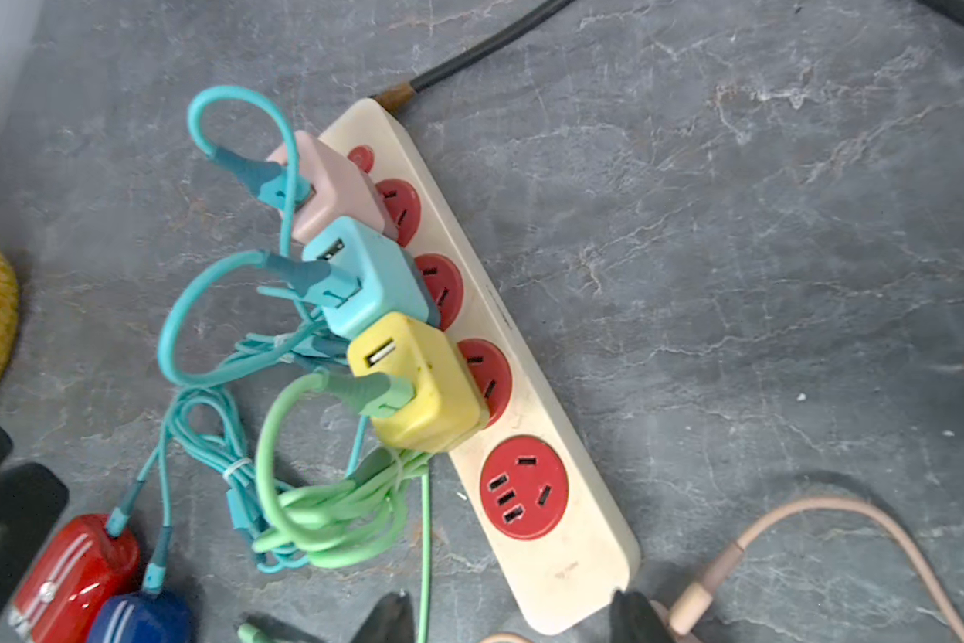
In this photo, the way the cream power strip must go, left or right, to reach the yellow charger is left.
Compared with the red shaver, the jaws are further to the right in the image.
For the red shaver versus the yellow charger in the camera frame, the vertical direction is down.
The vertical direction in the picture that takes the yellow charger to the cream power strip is down.
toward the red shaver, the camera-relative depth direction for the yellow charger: farther
